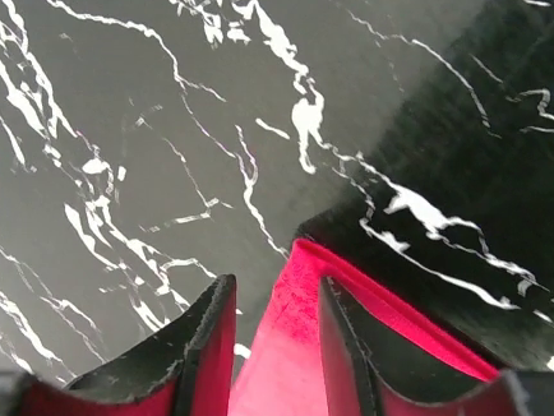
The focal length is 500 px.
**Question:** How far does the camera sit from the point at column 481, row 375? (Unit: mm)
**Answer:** 130 mm

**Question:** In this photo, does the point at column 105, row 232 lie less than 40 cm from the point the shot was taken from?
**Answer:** Yes

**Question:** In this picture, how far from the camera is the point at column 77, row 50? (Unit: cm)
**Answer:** 19 cm

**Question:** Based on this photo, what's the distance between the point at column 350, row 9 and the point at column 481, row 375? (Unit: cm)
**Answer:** 10 cm

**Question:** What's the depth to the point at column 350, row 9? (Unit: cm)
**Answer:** 12 cm

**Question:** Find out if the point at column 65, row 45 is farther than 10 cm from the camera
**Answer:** Yes

